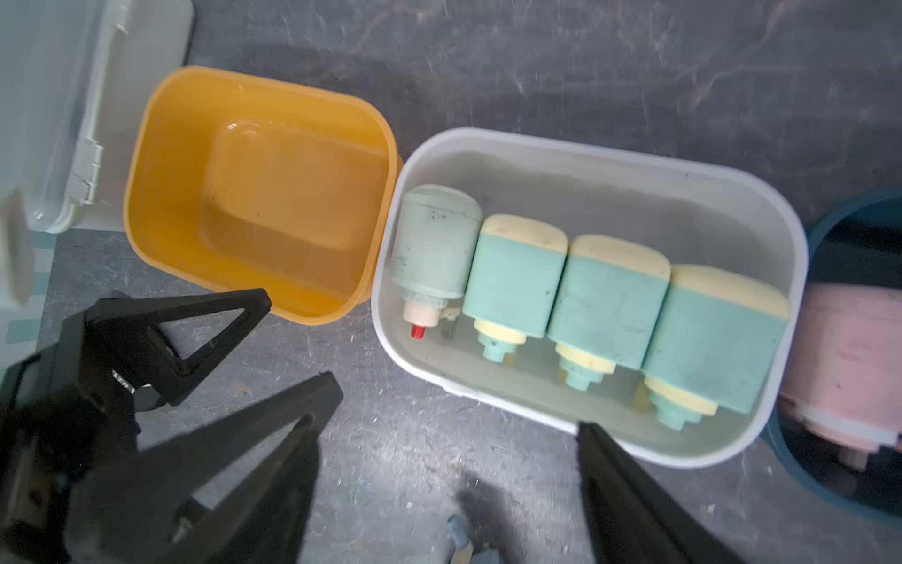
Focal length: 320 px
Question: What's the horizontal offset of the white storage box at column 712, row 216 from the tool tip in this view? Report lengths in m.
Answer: right by 0.181 meters

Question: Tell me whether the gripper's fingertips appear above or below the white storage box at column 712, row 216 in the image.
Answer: below

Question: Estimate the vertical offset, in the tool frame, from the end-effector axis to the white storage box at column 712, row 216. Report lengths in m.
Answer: up by 0.024 meters

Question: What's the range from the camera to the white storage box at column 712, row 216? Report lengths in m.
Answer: 0.215 meters

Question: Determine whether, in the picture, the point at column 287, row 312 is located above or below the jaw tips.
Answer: above

